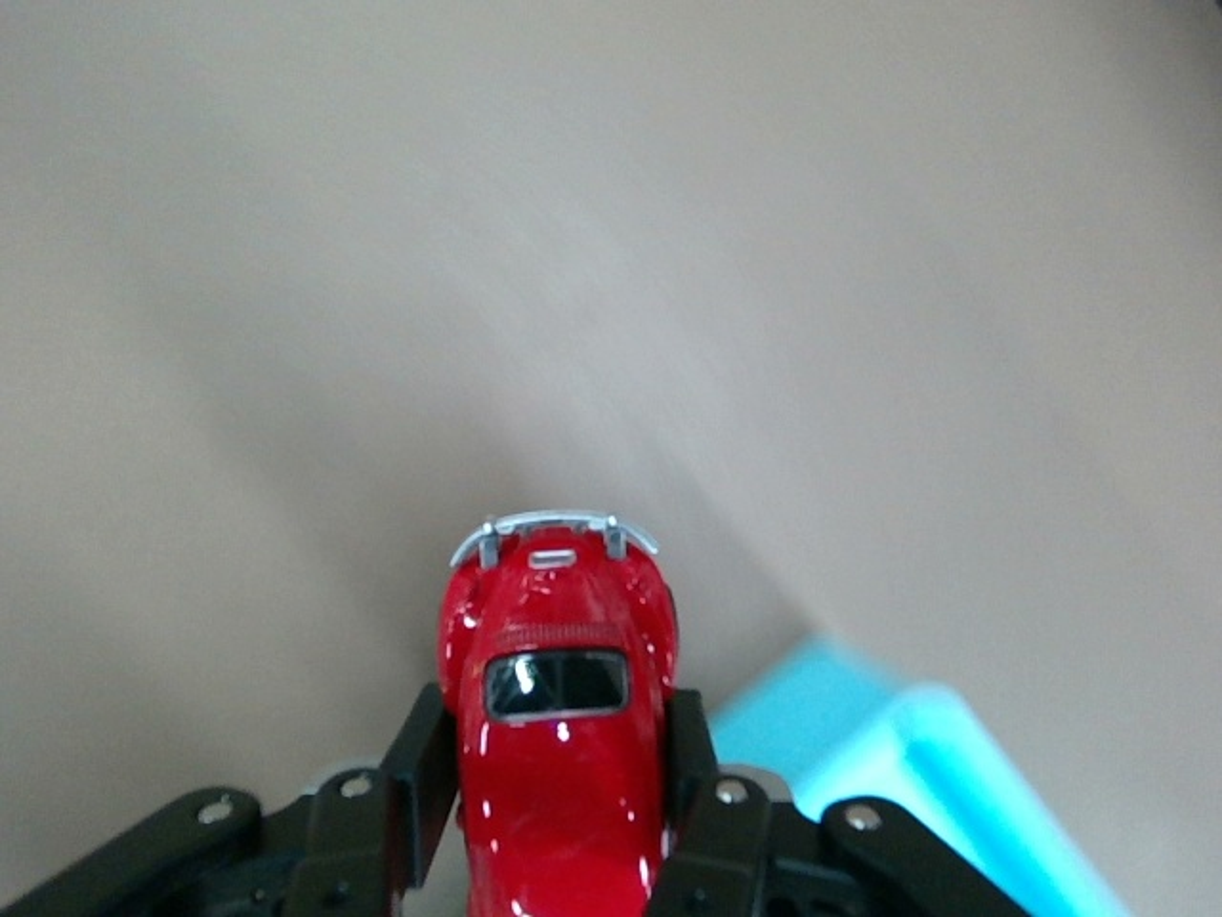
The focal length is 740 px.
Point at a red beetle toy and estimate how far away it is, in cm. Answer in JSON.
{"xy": [558, 635], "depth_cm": 13.2}
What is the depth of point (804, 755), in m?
0.23
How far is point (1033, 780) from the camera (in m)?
0.34
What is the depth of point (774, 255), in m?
0.31
